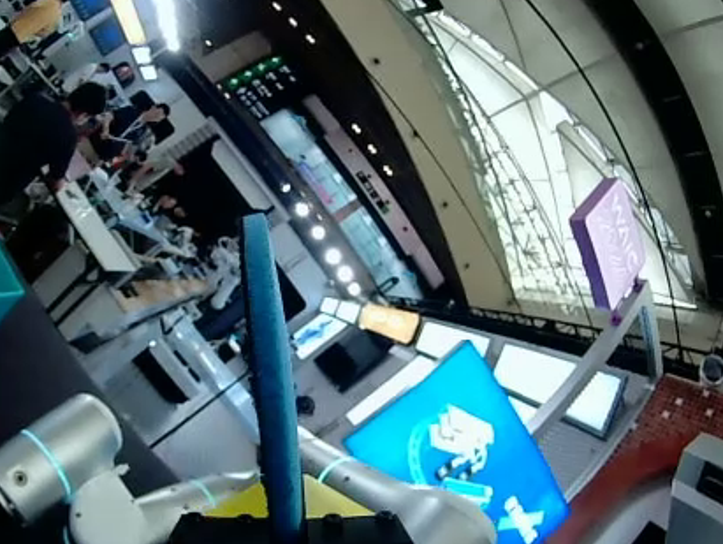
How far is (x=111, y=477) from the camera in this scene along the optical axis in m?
0.316

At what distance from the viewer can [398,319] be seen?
5659mm

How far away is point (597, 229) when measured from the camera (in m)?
1.785

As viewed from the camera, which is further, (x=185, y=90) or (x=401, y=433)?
(x=185, y=90)

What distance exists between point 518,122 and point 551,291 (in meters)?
2.547

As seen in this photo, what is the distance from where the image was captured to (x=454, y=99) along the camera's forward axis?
5.594 m

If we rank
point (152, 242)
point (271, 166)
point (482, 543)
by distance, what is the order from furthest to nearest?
point (271, 166)
point (152, 242)
point (482, 543)

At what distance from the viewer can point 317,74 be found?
603.9cm

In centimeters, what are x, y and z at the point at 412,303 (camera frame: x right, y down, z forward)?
(89.4, 53.3, 645.0)

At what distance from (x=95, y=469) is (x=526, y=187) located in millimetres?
5824

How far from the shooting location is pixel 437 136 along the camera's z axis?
5715mm

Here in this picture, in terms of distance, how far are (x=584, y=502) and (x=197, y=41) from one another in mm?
7862

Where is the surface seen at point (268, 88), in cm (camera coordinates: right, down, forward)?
(-147.1, -329.2, 588.2)

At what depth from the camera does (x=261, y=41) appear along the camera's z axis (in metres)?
5.719

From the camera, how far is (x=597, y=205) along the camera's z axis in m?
1.789

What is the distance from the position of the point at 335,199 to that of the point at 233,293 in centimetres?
347.7

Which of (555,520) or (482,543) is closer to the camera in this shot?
(482,543)

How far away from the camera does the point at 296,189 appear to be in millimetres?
6096

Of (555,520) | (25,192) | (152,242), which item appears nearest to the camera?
(555,520)

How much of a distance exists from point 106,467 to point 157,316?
2.909 metres

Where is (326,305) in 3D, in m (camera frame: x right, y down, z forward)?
(-0.578, 0.550, 6.097)

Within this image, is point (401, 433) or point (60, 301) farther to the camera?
point (60, 301)

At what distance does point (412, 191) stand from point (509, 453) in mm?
5318
